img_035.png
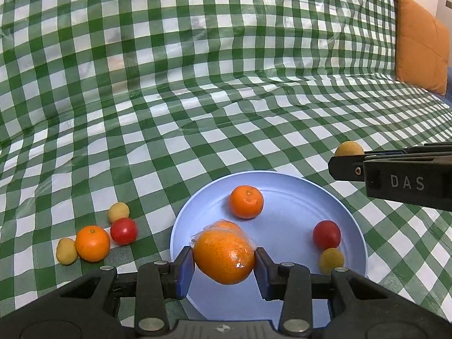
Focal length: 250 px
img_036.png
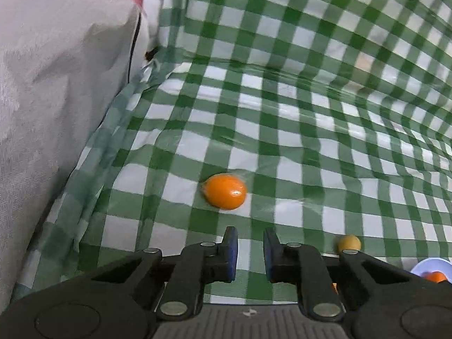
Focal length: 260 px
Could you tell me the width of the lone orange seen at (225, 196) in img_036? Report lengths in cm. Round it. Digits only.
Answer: 4
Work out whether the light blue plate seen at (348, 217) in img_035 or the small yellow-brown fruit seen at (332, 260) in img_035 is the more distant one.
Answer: light blue plate
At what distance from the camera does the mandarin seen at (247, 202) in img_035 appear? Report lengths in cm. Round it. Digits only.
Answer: 26
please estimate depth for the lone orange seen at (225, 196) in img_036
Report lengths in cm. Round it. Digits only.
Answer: 25
